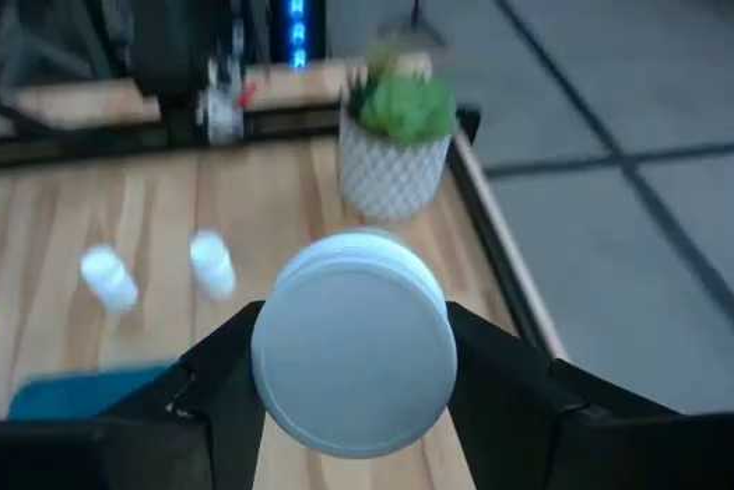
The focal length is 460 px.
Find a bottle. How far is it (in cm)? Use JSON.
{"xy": [102, 268], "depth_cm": 46.9}
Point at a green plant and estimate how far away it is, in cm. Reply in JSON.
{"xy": [400, 104], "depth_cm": 48.2}
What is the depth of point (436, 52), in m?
2.384
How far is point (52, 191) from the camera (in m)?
0.631
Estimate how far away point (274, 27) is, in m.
1.863
